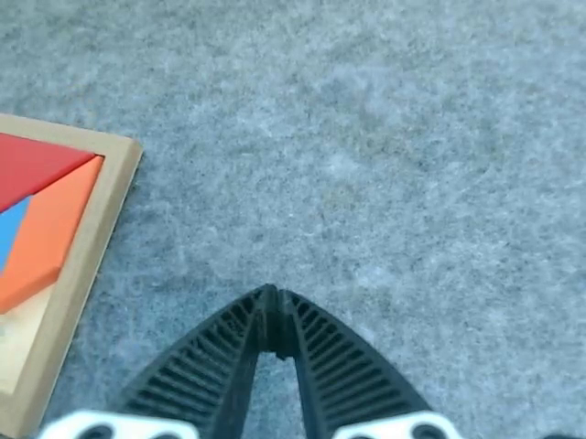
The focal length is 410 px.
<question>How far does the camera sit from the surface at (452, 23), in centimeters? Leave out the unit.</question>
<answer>16.7</answer>
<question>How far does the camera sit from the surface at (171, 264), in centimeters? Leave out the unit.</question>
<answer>16.0</answer>
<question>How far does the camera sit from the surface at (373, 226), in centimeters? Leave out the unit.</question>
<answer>15.0</answer>
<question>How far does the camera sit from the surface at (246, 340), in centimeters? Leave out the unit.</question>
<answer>10.3</answer>
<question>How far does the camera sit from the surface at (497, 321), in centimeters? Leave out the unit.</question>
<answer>13.4</answer>
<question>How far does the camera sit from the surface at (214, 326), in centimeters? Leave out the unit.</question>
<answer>10.6</answer>
